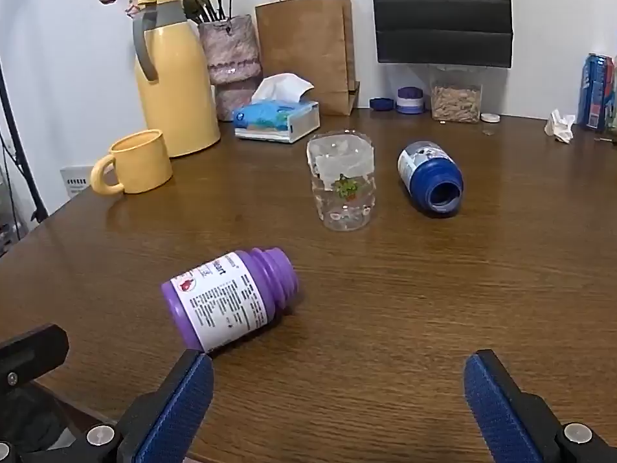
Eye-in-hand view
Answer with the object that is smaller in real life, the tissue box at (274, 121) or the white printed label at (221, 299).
The white printed label.
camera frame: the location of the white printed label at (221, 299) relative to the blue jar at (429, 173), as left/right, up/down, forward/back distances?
Left 7.1 in, down 4.5 in and back 5.7 in.
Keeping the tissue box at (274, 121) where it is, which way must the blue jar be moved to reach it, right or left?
Left.
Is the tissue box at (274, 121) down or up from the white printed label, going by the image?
Up.
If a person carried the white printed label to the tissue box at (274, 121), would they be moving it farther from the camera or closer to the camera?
Farther.
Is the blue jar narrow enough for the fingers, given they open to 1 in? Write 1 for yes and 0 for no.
0
